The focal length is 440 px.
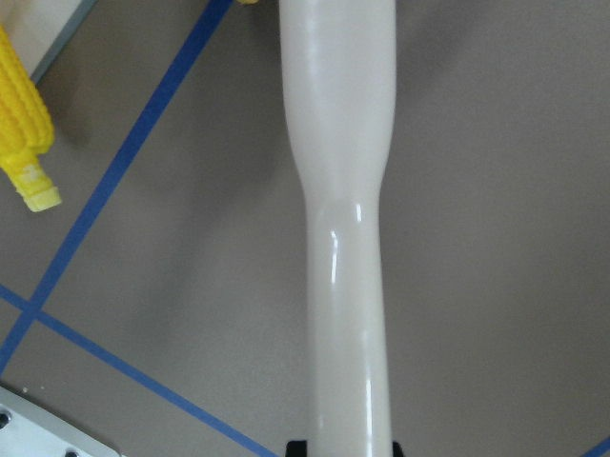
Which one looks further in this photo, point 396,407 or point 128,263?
point 396,407

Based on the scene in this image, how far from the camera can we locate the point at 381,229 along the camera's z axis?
27.2 centimetres

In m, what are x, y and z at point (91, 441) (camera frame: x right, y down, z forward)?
(-0.170, 0.170, 0.347)

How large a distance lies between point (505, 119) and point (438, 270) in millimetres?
98

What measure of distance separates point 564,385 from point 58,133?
36.9 centimetres

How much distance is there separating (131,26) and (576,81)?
24.2 cm

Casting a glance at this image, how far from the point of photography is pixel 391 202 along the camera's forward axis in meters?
0.265

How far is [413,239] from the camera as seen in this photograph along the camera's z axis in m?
0.273

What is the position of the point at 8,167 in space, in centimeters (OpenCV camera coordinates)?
(-14.8, -3.0, 21.7)

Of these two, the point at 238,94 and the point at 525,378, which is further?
the point at 525,378

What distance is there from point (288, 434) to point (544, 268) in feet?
0.719

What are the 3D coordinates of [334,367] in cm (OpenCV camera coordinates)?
(0.8, 4.0, 12.6)

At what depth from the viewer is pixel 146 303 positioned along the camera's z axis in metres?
0.303

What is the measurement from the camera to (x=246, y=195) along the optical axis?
27.0 cm

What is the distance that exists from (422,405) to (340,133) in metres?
0.255

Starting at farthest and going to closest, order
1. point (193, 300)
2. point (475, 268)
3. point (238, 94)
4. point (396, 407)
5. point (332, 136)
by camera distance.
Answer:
point (396, 407) > point (193, 300) > point (475, 268) > point (238, 94) > point (332, 136)

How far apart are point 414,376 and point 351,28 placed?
25.1cm

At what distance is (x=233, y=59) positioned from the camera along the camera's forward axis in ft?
0.795

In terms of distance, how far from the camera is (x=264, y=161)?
0.858 feet

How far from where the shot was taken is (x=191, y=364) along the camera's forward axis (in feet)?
1.045

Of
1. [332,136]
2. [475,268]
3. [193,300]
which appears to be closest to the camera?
[332,136]

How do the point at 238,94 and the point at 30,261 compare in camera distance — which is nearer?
the point at 238,94

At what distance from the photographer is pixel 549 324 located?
0.288 meters
